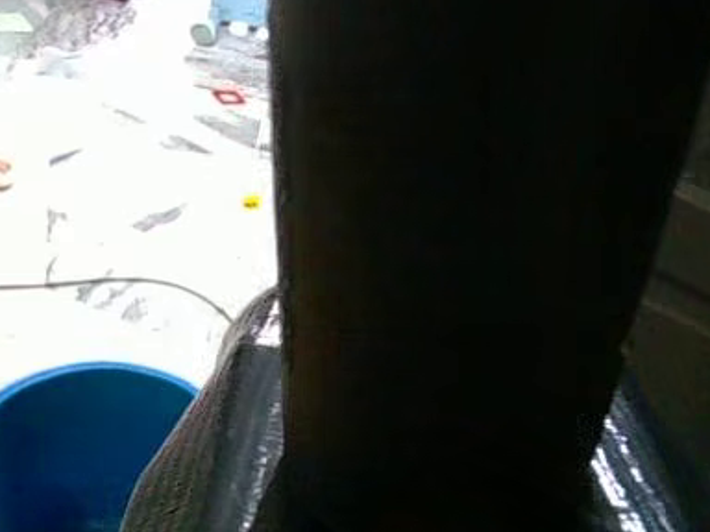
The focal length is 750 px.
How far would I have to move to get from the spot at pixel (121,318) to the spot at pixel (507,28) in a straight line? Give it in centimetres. Just about 121.3 centimetres.
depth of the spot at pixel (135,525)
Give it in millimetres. Depth: 63 millimetres.
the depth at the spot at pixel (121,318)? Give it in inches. Close to 47.6 inches.
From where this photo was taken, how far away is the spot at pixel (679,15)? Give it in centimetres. It's about 6.8 centimetres away.
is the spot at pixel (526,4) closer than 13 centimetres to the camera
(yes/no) yes
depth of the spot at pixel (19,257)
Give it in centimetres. 126.9 centimetres or so.
